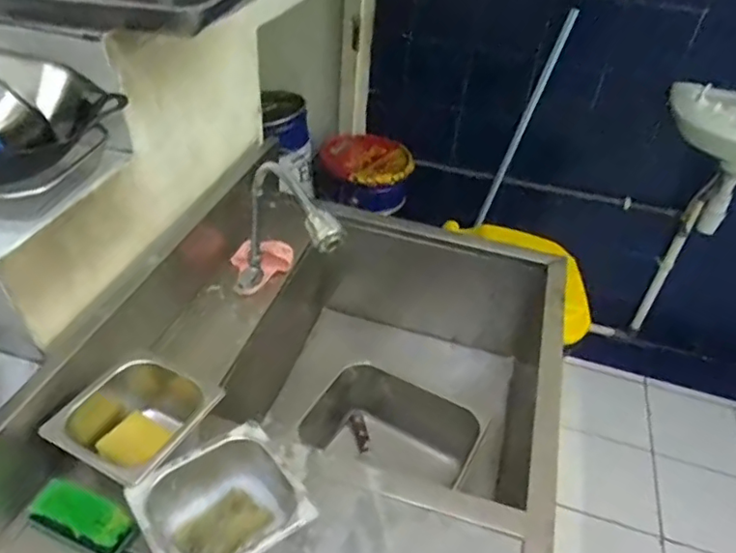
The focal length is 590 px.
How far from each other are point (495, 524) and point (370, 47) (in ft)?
5.691

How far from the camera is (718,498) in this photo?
187.0 cm

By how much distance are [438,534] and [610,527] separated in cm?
119.4

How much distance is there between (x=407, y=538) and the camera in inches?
30.86

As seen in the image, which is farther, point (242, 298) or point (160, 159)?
point (242, 298)

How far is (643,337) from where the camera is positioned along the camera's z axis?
2.371 meters

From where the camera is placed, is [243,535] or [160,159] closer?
[243,535]

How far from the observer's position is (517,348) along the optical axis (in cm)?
149.3

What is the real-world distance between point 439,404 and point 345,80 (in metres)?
1.457

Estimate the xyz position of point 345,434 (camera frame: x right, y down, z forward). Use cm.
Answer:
(-5.2, 36.0, 134.8)

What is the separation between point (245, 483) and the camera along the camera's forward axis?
791 mm

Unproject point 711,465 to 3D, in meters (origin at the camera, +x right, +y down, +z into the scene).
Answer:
(1.127, 0.620, 1.941)

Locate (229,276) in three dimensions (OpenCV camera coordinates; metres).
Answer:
(-0.280, -0.001, 1.193)

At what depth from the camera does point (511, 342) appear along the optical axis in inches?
58.53

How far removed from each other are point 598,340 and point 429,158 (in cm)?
101.0

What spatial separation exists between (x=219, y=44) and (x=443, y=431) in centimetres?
85.6

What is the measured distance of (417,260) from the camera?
4.665 feet

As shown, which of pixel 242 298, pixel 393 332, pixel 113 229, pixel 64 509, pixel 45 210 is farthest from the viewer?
pixel 393 332

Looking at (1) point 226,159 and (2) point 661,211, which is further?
(2) point 661,211

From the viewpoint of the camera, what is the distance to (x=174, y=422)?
871 millimetres

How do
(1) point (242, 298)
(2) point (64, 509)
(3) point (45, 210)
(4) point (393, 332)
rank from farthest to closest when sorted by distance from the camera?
(4) point (393, 332), (1) point (242, 298), (3) point (45, 210), (2) point (64, 509)

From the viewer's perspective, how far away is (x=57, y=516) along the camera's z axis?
0.728 m

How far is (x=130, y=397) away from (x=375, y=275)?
0.717 metres
